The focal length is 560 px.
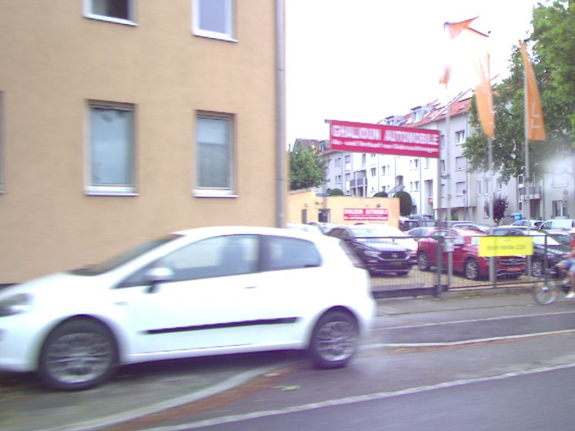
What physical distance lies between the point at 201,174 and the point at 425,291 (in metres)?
6.07

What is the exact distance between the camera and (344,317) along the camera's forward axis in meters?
6.21

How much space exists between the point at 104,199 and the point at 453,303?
7308 millimetres

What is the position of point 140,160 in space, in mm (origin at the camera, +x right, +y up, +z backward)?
(-2660, 970, -10872)

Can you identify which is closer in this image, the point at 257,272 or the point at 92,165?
the point at 257,272

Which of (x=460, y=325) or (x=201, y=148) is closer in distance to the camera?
(x=460, y=325)

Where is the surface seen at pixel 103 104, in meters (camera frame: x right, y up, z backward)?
(-3.28, 1.95, -10.85)

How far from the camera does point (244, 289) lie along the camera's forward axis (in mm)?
5741

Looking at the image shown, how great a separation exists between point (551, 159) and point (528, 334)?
35925 mm

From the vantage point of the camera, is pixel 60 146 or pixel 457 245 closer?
pixel 60 146

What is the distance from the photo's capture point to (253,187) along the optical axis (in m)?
11.6

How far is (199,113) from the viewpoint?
11.5 metres

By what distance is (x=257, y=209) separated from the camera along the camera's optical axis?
11.6 meters

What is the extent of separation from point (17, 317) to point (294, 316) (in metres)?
2.48

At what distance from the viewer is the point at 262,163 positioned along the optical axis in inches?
461

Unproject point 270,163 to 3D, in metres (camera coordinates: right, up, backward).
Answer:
(-0.32, 1.03, -11.75)

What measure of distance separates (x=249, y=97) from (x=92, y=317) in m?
6.97

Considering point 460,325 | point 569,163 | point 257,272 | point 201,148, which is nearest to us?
point 257,272

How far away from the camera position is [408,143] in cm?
1303

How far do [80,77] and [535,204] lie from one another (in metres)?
46.6

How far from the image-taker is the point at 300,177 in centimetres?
6072

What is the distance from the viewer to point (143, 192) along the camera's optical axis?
1086 cm

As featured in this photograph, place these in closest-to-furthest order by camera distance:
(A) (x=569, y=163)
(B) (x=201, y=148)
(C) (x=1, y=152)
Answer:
1. (C) (x=1, y=152)
2. (B) (x=201, y=148)
3. (A) (x=569, y=163)
